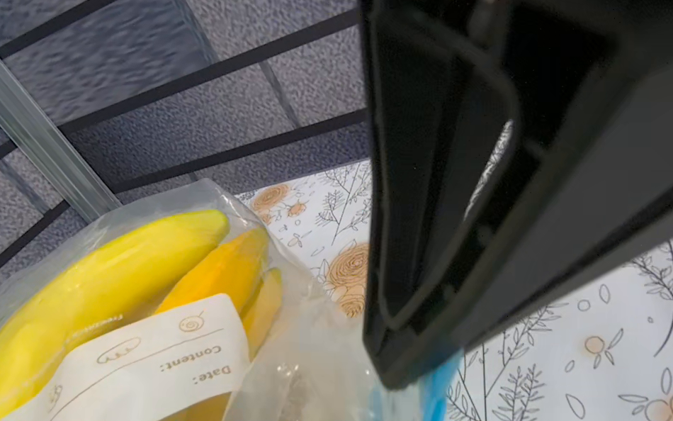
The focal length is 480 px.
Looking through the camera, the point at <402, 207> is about 92 millimetres away.
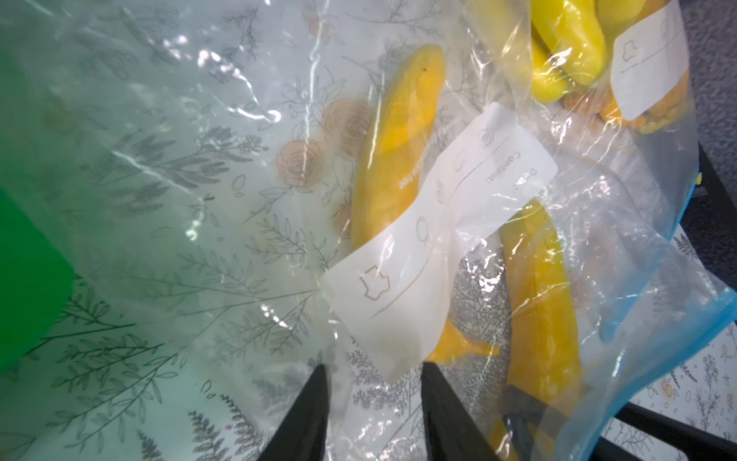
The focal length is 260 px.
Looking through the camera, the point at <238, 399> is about 118 millimetres away.
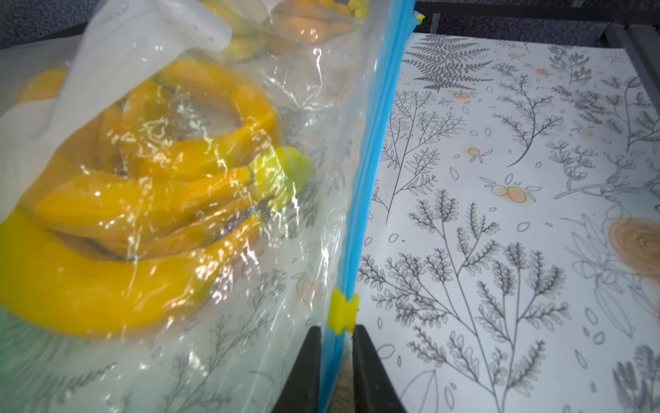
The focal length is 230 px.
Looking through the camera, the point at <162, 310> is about 115 millimetres away.
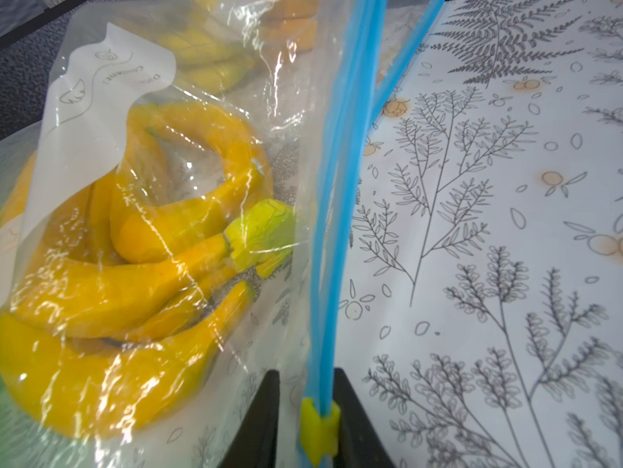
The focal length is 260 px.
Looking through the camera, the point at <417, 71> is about 217 millimetres away.
